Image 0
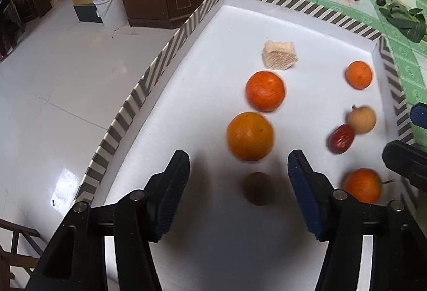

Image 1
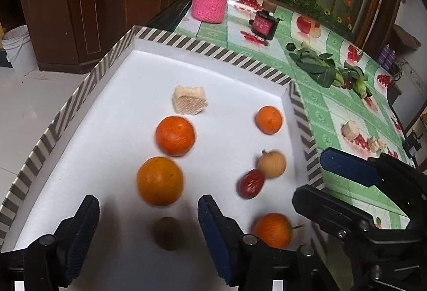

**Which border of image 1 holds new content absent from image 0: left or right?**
Right

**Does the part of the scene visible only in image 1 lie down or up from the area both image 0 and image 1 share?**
Up

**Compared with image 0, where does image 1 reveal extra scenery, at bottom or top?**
Top

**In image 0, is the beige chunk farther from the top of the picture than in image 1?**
No

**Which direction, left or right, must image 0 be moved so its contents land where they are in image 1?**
Left

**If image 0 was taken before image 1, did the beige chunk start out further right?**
Yes

